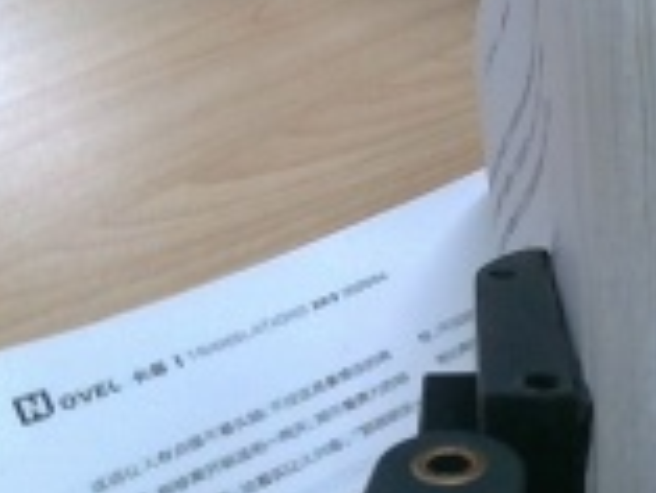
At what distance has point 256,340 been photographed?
7.89 inches

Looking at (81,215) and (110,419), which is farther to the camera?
(81,215)

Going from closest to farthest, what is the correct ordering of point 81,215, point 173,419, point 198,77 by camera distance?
point 173,419, point 81,215, point 198,77

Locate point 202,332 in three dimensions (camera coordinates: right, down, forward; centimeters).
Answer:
(-2.6, 1.9, 20.3)

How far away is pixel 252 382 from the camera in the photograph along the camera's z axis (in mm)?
193

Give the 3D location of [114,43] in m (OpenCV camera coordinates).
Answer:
(-0.058, -0.057, 0.283)

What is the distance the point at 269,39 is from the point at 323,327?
4.44 inches

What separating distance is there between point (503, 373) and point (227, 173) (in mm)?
164

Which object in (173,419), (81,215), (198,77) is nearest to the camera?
(173,419)

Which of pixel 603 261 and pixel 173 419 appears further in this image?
pixel 173 419

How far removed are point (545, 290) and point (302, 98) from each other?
169mm

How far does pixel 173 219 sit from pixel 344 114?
2.21 inches

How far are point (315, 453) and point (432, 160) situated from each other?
9.3 centimetres

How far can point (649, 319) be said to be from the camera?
0.068 metres

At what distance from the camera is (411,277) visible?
0.210 m

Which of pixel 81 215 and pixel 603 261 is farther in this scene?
pixel 81 215

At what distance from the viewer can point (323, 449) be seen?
180 millimetres

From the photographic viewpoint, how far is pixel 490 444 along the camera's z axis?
77 mm

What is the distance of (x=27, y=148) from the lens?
25.2 cm

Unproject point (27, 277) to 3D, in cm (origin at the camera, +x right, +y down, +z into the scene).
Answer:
(-6.5, 0.8, 21.9)

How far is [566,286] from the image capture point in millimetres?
94

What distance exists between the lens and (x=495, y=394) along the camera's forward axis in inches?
3.19

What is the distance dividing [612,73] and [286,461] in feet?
0.405
